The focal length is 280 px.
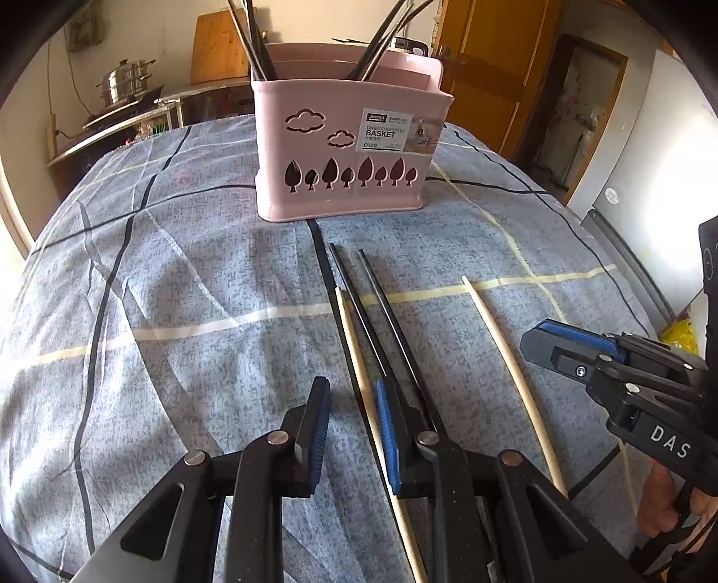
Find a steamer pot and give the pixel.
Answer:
(128, 83)

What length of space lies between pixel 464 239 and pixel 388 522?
20.7cm

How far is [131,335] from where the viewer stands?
0.405 ft

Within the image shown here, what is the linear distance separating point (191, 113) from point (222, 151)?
1.115 m

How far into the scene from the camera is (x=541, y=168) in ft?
8.090

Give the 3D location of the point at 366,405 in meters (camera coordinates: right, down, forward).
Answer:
(0.005, 0.043, 0.125)

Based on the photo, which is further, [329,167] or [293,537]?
[329,167]

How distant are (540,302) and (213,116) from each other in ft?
5.044

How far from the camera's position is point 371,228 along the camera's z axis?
201 mm

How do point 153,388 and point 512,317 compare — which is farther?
point 512,317

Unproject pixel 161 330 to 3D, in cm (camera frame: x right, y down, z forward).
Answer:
(-11.1, 0.9, 12.9)

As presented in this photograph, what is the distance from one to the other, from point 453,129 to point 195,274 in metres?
0.559

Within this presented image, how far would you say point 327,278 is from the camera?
168 millimetres

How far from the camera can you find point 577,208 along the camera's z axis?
1922mm

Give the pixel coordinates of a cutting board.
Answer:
(220, 54)

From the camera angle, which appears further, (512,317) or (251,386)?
(512,317)

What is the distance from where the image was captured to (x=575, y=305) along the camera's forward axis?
0.188m

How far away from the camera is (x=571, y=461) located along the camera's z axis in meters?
0.111

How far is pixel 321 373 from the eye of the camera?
0.132 meters
